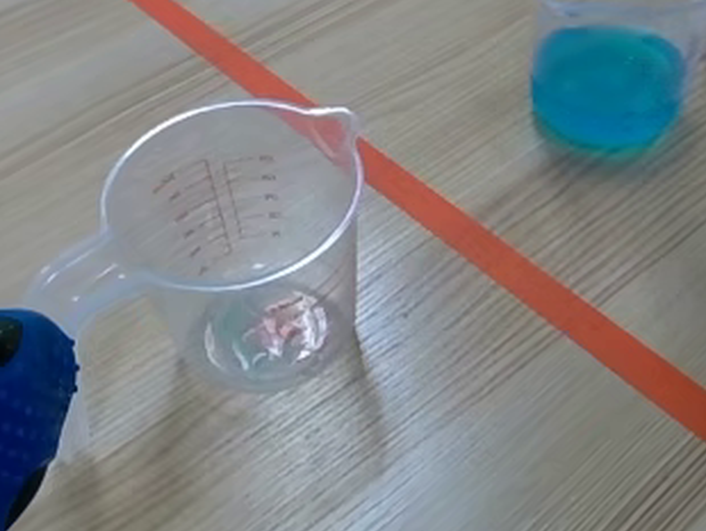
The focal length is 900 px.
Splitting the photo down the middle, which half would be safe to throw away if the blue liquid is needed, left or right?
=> Left.
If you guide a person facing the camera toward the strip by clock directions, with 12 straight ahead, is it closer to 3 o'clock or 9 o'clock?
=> 9 o'clock.
